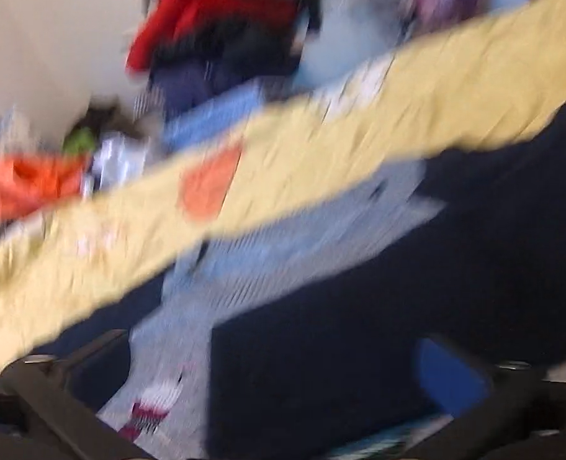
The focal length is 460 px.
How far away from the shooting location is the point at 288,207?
0.401 metres

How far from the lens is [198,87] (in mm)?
1549

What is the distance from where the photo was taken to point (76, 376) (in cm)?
9.4

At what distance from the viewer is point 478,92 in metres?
0.377

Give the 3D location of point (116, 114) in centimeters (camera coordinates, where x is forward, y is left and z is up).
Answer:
(262.4, 100.8, 70.2)

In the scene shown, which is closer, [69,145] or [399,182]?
[399,182]

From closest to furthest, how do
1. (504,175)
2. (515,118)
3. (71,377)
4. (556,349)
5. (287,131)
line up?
1. (71,377)
2. (556,349)
3. (504,175)
4. (515,118)
5. (287,131)

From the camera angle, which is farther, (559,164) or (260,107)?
(260,107)

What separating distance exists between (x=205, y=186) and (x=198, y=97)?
1111 millimetres

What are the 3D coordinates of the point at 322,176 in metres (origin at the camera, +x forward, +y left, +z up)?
(0.413, -0.035, 0.048)

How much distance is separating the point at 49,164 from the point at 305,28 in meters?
1.134

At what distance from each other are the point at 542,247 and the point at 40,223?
746mm

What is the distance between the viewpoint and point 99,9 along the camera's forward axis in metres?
2.322

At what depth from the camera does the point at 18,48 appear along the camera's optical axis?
96.84 inches

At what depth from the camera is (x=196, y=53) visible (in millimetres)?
1510

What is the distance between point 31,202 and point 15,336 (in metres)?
0.465

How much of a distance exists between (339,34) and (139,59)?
832 millimetres

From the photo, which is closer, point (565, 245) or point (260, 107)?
point (565, 245)

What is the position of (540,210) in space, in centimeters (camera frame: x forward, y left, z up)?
(20.6, -12.9, 0.9)

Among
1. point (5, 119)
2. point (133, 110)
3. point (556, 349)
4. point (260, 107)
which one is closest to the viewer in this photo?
point (556, 349)

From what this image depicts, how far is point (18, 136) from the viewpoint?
206.6 centimetres

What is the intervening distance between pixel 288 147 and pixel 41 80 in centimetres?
274.0

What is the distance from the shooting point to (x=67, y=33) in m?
2.461
